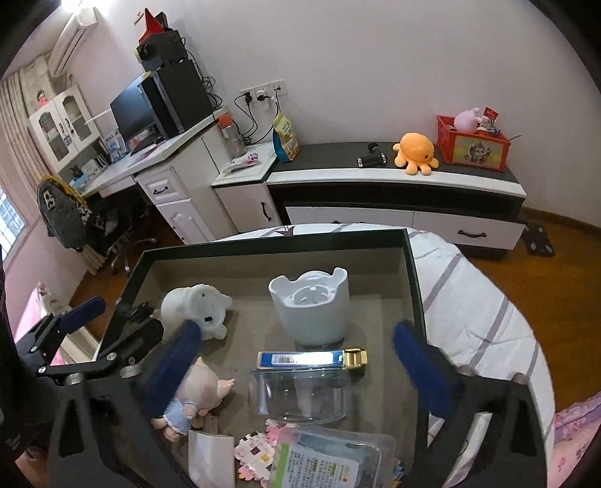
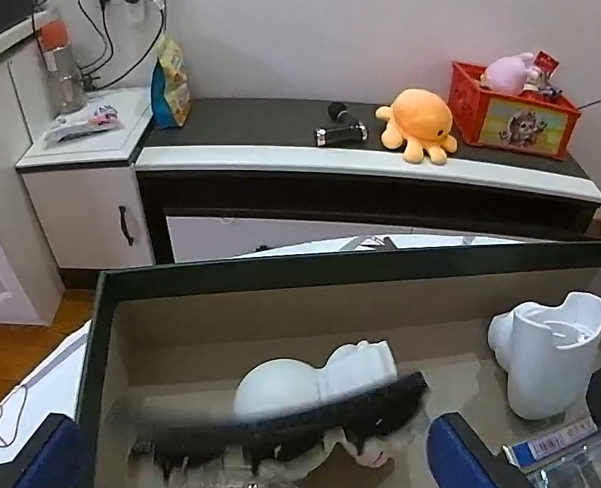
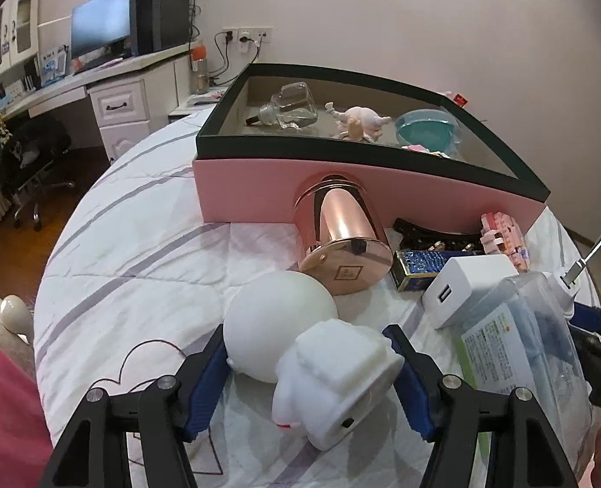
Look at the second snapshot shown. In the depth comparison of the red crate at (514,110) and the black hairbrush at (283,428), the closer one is the black hairbrush.
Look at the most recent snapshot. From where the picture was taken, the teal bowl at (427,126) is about 227 millimeters away.
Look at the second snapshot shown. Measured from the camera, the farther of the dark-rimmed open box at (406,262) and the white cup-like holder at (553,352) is the dark-rimmed open box.
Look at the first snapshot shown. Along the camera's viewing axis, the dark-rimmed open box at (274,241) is 193 millimeters out.
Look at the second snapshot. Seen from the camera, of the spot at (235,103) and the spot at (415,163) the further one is the spot at (235,103).
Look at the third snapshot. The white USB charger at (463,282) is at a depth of 109 millimeters.
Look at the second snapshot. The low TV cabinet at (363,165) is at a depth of 947 millimeters.
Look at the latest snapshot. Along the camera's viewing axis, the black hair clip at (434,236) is 164 millimeters out.
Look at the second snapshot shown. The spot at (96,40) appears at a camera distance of 1046 millimeters.
